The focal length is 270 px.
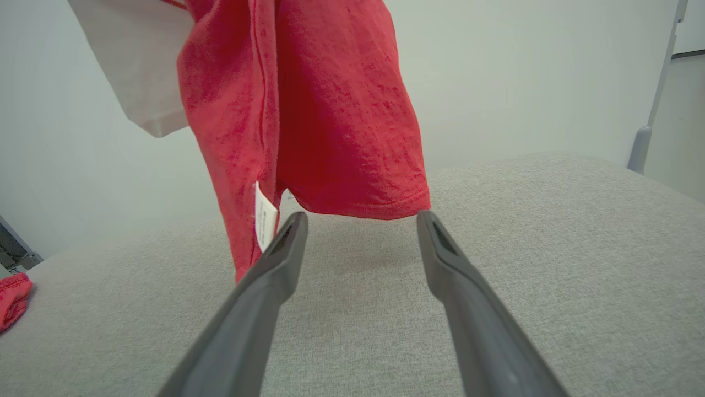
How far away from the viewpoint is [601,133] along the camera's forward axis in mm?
720

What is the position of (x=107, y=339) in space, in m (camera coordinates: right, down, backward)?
(-0.253, 0.147, -0.268)

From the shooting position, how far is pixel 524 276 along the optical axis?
23.6cm

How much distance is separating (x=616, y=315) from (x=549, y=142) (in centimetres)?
68.4

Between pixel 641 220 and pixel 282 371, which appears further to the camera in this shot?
pixel 641 220

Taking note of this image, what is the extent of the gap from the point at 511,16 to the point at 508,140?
296mm

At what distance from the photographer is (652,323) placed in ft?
0.594

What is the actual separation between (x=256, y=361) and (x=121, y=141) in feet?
3.045

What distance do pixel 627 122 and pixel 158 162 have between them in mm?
1301

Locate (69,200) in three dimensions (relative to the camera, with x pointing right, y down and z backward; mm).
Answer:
(-893, 8, -816)

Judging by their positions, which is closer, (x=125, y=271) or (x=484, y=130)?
(x=125, y=271)

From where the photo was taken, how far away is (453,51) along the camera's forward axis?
628mm

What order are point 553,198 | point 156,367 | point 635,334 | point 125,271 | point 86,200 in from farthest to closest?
point 86,200 → point 125,271 → point 553,198 → point 156,367 → point 635,334

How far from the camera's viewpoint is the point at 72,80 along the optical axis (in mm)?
652

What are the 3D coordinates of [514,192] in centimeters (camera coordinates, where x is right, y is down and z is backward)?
(21.0, -0.7, -35.0)

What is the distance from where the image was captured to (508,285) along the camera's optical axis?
9.09 inches

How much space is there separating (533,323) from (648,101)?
0.878m

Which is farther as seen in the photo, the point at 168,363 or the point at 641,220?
the point at 641,220

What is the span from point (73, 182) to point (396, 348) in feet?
3.494

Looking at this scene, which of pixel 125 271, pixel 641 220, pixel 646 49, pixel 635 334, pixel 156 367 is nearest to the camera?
pixel 635 334

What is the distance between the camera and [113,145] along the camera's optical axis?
0.735m

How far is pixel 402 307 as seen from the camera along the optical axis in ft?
0.761

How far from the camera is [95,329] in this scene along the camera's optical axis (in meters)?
0.285
